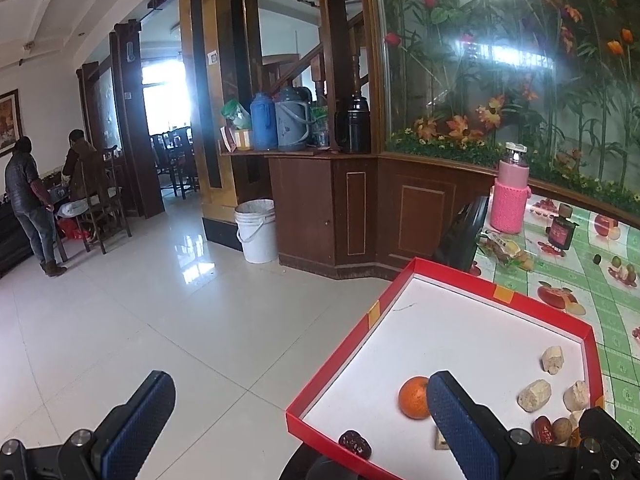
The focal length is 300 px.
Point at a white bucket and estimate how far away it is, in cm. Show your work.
Location: (256, 231)
Endpoints: (253, 200), (260, 263)
Apparent size = sqrt((260 - 253)**2 + (263 - 200)**2) = 63 px
Actual size ~ 43.5 cm
Depth = focal length * actual size / apparent size = 300 * 43.5 / 63 = 207.1 cm
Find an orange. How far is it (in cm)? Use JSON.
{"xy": [414, 405], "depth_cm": 19.4}
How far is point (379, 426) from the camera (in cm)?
20.5
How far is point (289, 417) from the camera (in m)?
0.19
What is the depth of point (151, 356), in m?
1.32
